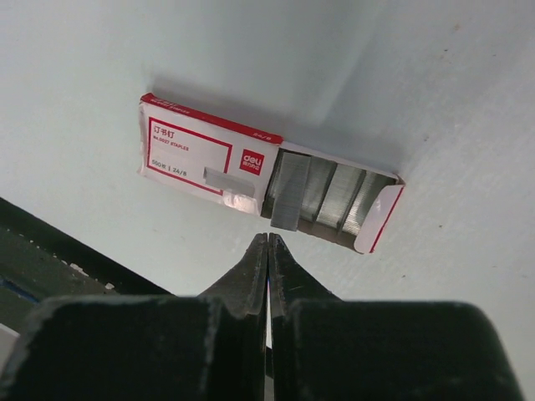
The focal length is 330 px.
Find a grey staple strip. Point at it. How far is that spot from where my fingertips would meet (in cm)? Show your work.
Where the fingertips would meet: pixel (268, 239), depth ≈ 14.9 cm
Grey staple strip: pixel (294, 164), depth ≈ 14.4 cm
Forward = object depth - fingertip depth = 14.4 - 14.9 = -0.5 cm
Right of the fingertips ≈ 1.1 cm
Down from the fingertips ≈ -3.3 cm
Straight-line distance = √(forward² + right² + down²) = √((-0.5)² + 1.1² + (-3.3)²) = 3.5 cm
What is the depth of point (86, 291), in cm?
23.8
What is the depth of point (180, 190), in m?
0.18
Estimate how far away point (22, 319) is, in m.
0.27
